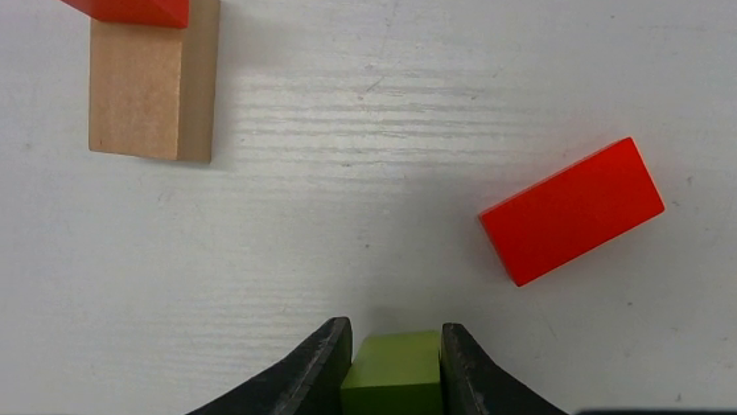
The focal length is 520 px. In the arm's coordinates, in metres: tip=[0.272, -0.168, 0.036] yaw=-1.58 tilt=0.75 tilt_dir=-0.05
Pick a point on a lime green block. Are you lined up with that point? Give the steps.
Lime green block: pixel (392, 382)
Where the gripper would land if lowered straight down: (396, 315)
Offset right in the picture ≈ -0.001 m
Offset up in the picture ≈ -0.005 m
Picture right, in the arm's axes = (cos(yaw), sin(yaw)) = (cos(-1.58), sin(-1.58)) = (-0.009, -1.000)
Picture up, in the arm's axes = (-sin(yaw), cos(yaw)) = (1.000, -0.009)
Move = offset right * picture right + offset up * picture up = -0.001 * (-0.009, -1.000) + (-0.005) * (1.000, -0.009) = (-0.005, 0.001) m
Target = tip + move = (0.272, -0.168) + (-0.005, 0.001) = (0.267, -0.167) m
Length of the move = sqrt((-0.005)^2 + 0.001^2) = 0.005 m
Lined up (within 0.02 m)? 0.005 < 0.02, so yes
